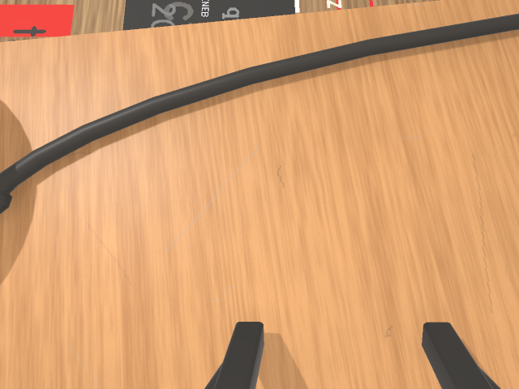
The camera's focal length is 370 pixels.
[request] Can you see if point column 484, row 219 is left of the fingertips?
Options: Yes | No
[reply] No
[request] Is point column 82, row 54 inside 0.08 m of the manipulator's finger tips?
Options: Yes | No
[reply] No
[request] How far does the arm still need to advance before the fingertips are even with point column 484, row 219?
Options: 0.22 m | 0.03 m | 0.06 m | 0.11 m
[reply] 0.03 m
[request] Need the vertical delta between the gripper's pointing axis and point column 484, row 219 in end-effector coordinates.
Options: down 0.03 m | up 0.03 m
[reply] up 0.03 m
